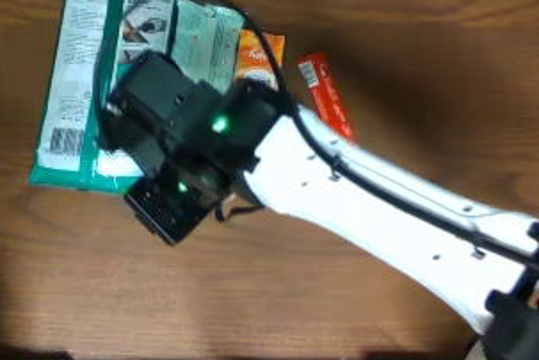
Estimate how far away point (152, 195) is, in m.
0.711
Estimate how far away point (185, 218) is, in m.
0.711
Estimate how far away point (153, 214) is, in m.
0.703
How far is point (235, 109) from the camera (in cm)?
56.9
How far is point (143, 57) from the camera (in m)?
0.625
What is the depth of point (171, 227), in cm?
70.3
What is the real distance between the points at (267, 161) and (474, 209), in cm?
13.2
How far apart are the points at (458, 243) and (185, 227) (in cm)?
29.6
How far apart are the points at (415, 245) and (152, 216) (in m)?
0.284
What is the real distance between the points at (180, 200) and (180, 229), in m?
0.029
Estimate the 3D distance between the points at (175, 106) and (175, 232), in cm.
14.0
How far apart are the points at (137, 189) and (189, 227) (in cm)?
5.6
